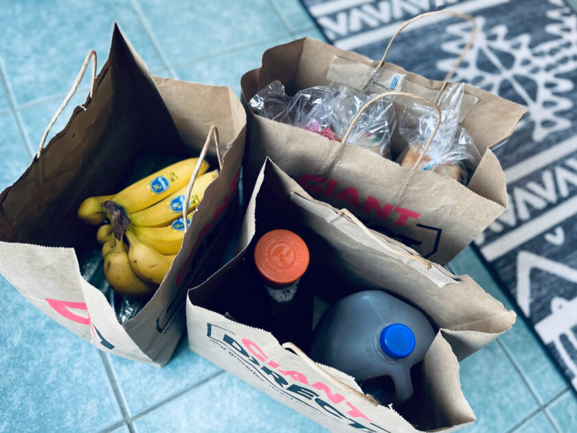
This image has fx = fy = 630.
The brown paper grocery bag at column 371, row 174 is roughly 13.0 in across.
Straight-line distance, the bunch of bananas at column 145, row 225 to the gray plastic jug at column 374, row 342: 11.3 in.
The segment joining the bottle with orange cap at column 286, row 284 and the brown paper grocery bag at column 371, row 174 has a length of 6.1 in.
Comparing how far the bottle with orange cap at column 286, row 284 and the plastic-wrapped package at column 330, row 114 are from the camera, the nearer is the bottle with orange cap.
